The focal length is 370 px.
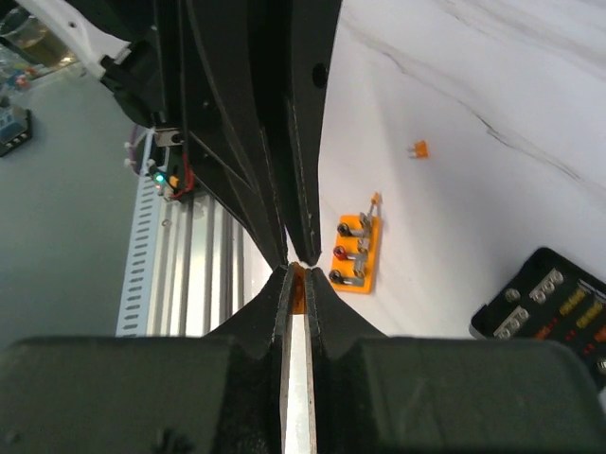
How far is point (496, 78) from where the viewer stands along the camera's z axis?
40.3 centimetres

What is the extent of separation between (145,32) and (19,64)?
2.431 feet

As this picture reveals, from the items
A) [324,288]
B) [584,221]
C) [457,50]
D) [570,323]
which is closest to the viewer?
[324,288]

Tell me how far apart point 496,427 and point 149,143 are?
1.893ft

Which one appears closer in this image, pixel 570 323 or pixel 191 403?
pixel 191 403

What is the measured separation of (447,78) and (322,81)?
12.99 inches

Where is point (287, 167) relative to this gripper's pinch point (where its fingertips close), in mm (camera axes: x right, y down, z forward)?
(-2, -44, 10)

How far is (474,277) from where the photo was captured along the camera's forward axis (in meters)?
0.32

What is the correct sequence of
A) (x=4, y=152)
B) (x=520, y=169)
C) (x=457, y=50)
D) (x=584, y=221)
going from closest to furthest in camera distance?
(x=584, y=221) → (x=520, y=169) → (x=457, y=50) → (x=4, y=152)

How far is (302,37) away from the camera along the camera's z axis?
0.14 metres

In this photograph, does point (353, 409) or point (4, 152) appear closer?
point (353, 409)

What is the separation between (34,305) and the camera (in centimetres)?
47.9

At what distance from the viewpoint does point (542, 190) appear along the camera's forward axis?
0.33 metres

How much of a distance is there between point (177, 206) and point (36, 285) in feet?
0.74

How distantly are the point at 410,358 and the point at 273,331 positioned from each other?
0.05 meters

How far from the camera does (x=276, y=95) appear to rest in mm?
155

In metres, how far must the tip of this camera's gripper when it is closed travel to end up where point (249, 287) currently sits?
0.25

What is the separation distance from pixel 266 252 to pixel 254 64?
0.250 ft

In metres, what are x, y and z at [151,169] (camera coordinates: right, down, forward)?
(-0.207, -0.080, 0.496)

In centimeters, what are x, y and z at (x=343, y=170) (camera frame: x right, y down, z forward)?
(4.2, -6.5, 41.4)

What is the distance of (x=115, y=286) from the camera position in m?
0.45

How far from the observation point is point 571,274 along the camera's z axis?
27.2cm

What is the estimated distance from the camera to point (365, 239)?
1.140 ft

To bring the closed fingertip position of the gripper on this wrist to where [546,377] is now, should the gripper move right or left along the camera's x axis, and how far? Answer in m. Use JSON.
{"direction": "right", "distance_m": 0.027}

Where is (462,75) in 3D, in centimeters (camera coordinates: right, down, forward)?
(17.8, -17.6, 42.0)

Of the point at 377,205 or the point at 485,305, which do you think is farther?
the point at 377,205

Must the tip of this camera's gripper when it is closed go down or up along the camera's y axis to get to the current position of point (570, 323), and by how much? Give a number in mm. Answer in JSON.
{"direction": "down", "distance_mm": 48}
